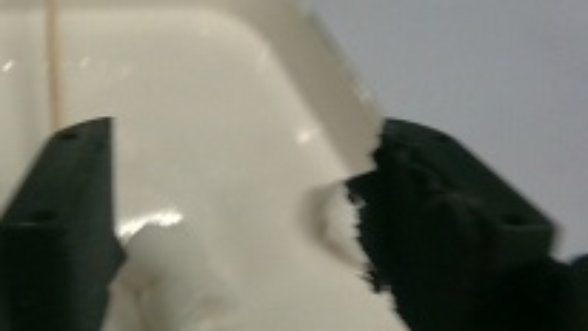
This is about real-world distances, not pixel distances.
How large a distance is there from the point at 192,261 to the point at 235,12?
0.336 ft

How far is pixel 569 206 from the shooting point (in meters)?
0.27

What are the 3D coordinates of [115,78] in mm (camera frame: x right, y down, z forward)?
(-53, -26, 179)

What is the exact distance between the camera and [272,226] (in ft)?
0.58

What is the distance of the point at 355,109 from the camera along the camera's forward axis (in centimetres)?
20.5

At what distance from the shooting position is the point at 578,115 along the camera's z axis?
318mm

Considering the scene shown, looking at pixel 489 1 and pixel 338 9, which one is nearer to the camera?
pixel 338 9

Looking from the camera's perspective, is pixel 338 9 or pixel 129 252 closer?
pixel 129 252

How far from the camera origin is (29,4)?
17.4 centimetres

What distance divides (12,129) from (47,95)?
0.02 m

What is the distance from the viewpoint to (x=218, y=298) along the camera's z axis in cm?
15.4

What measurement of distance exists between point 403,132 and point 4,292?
0.06 m

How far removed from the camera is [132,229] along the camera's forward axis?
0.505ft

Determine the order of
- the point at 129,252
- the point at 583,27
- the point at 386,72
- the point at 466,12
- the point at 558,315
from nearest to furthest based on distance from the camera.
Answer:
the point at 558,315, the point at 129,252, the point at 386,72, the point at 466,12, the point at 583,27

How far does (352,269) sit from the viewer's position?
0.605 ft

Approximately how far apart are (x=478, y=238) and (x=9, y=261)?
5.6 cm

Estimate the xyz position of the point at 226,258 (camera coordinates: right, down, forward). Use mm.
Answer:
(-18, 24, 163)

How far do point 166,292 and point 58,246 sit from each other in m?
0.07

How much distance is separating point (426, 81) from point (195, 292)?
15.7 cm

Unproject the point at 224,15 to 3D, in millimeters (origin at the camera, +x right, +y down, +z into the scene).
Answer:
(-25, -53, 219)

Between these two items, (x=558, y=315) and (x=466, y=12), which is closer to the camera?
(x=558, y=315)

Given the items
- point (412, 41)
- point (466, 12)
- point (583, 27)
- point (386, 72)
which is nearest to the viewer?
point (386, 72)

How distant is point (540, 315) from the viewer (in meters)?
0.08
